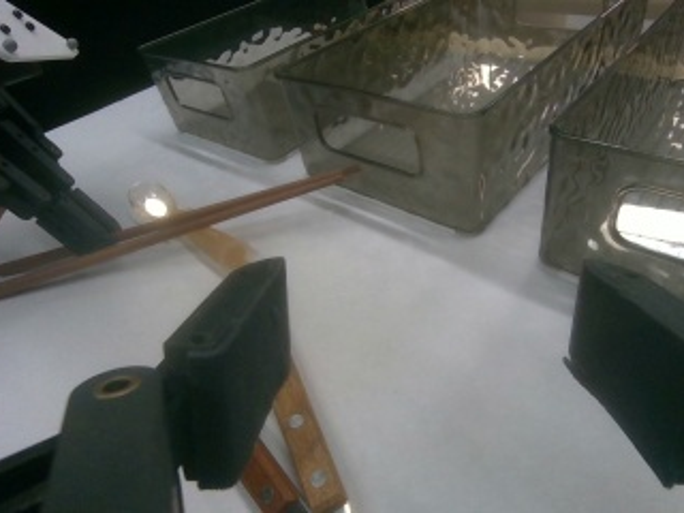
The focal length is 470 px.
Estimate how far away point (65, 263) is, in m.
0.287
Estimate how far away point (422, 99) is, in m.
0.417
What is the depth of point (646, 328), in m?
0.075
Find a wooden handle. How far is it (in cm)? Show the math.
Location: (315, 464)
Edge pixels: (288, 447), (320, 435)
Size in pixels = sqrt((320 - 288)^2 + (447 - 435)^2) = 34 px
Physical size: about 1.3 cm
Distance = focal length * physical size / size in pixels = 470 * 1.3 / 34 = 18.0 cm
